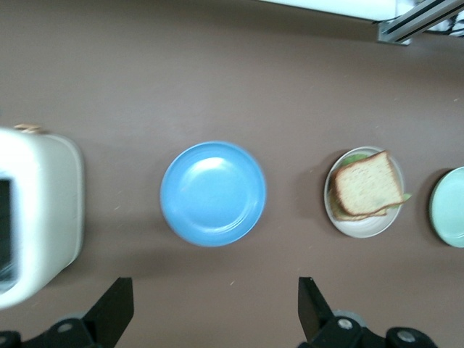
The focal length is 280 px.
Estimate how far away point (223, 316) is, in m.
0.571
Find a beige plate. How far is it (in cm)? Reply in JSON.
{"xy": [371, 226], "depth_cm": 63.6}
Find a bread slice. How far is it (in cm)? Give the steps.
Location: (366, 186)
Endpoints: (335, 197), (396, 176)
Apparent span = sqrt((396 - 335)^2 + (197 - 176)^2) = 65 px
True span: about 13.3 cm
Distance = focal length * true span / apparent span = 280 * 13.3 / 65 = 57.3 cm
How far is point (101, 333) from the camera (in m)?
0.115
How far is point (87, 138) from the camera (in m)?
0.498
